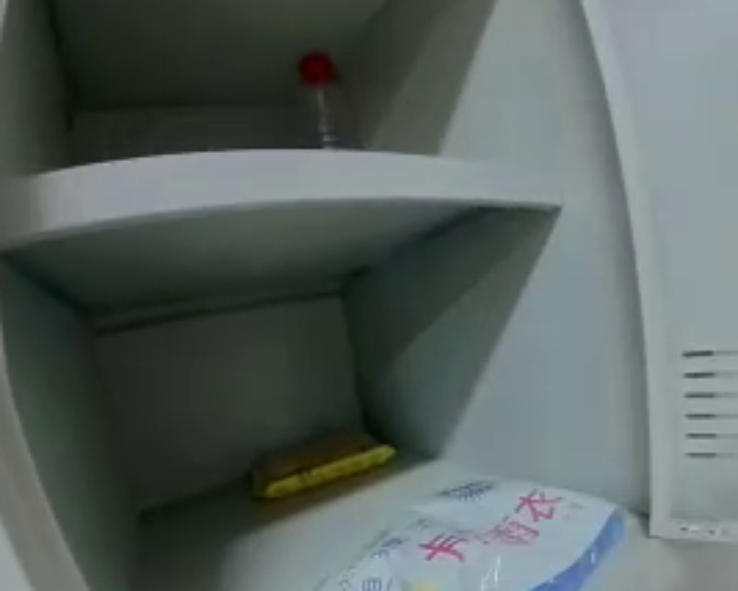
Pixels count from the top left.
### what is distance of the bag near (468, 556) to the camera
9.8 centimeters.

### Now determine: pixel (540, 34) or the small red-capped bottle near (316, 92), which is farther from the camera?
The small red-capped bottle near (316, 92).

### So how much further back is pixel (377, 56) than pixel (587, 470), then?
17.9 centimeters.

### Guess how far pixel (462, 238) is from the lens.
32.4 centimeters.

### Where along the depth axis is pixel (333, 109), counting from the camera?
45.1 centimeters.

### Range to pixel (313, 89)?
44.8 centimeters.

